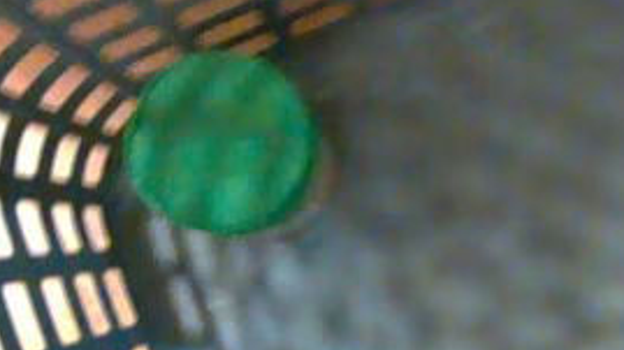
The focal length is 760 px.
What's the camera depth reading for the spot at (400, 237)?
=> 0.34 m
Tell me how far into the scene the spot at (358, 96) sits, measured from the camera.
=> 0.35 m
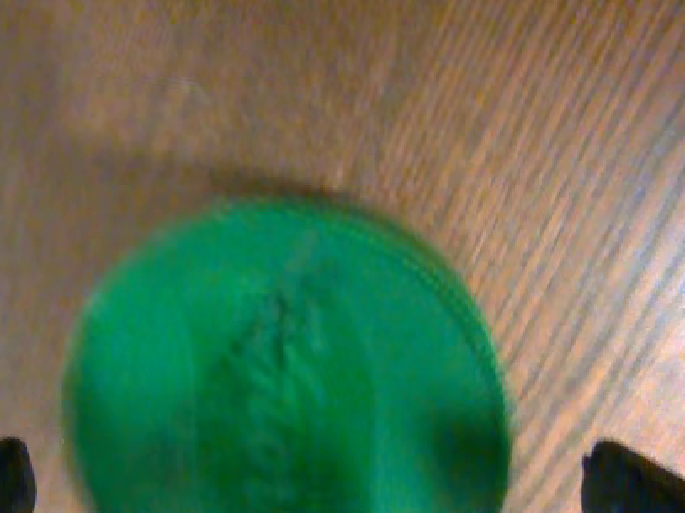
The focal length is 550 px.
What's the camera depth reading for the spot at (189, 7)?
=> 0.15 m
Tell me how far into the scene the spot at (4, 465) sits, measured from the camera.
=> 0.08 m
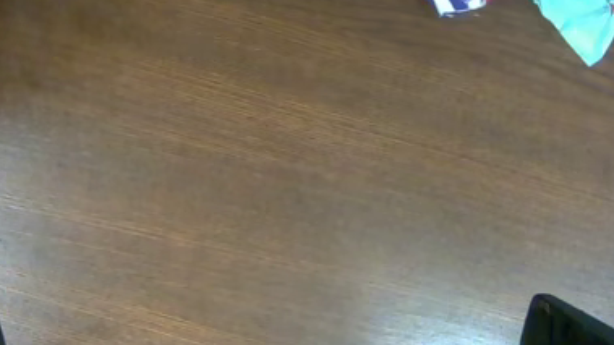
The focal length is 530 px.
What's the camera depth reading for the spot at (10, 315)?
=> 0.36 m
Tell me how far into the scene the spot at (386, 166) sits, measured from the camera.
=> 0.37 m
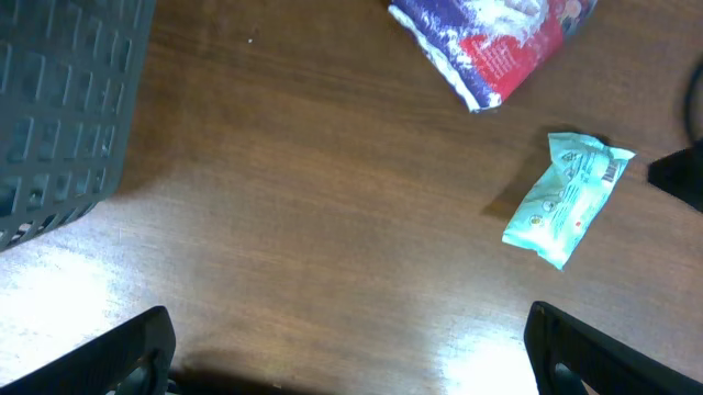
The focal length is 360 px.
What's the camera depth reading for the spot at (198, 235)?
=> 0.36 m
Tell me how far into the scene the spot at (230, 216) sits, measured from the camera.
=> 0.36 m
